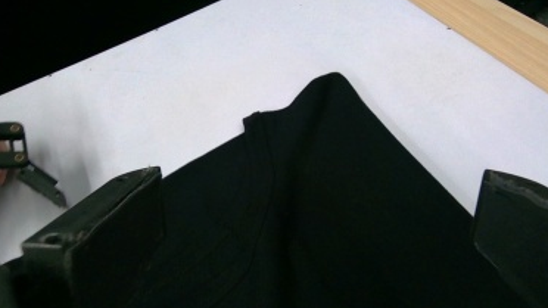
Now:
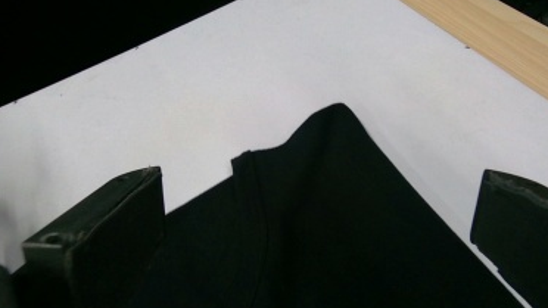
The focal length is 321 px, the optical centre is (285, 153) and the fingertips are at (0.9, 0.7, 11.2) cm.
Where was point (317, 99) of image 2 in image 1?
[316, 70]
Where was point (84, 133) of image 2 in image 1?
[113, 100]
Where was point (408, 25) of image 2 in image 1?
[398, 10]
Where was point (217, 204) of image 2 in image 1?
[230, 155]
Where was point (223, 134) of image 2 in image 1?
[235, 100]
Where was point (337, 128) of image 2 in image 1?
[333, 93]
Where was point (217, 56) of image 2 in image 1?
[229, 36]
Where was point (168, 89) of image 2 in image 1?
[186, 63]
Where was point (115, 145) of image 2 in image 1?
[141, 110]
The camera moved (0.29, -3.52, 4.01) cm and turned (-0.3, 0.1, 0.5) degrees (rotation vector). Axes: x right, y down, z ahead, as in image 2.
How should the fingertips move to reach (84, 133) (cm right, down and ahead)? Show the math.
Match in image 1: (113, 100)
Lens distortion: small
With the camera's turn undone = (113, 100) rotated by (0.3, -0.1, -0.5) degrees = (112, 100)
Shift in y = 100 - 133 = -33 px
Pixels from centre = 100 - 153 = -53 px
Depth = (focal length * move down - pixels from centre * move ahead) / shift = (321 * (-3.52) - (-53) * 4.01) / (-33) = (-1129.92 - (-212.53)) / (-33) = -917.39 / (-33) = 27.8 cm
Right of the camera = (x - centre x) * depth / focal length = (84 - 285) * 27.8 / 321 = -17.4 cm
Down from the camera = (y - centre y) * depth / focal length = (133 - 153) * 27.8 / 321 = -1.7 cm
From the fingertips = (right, down, depth) - fingertips = (-17.4, -1.7, 27.8) - (0.9, 0.7, 11.2) = (-18.3, -2.4, 16.6) cm
Would closing now pinch that exact spot? no
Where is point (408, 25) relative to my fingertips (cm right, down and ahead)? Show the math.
Match in image 1: (398, 10)
Lens distortion: small
With the camera's turn undone = (398, 10) rotated by (0.3, -0.1, -0.5) degrees = (396, 7)
Shift in y = 7 - 25 = -18 px
Pixels from centre = 7 - 153 = -146 px
Depth = (focal length * move down - pixels from centre * move ahead) / shift = (321 * (-3.52) - (-146) * 4.01) / (-18) = (-1129.92 - (-585.46)) / (-18) = -544.46 / (-18) = 30.2 cm
Right of the camera = (x - centre x) * depth / focal length = (408 - 285) * 30.2 / 321 = 11.6 cm
Down from the camera = (y - centre y) * depth / focal length = (25 - 153) * 30.2 / 321 = -12.0 cm
From the fingertips = (right, down, depth) - fingertips = (11.6, -12.0, 30.2) - (0.9, 0.7, 11.2) = (10.7, -12.7, 19.0) cm
Would closing now pinch that exact spot? no
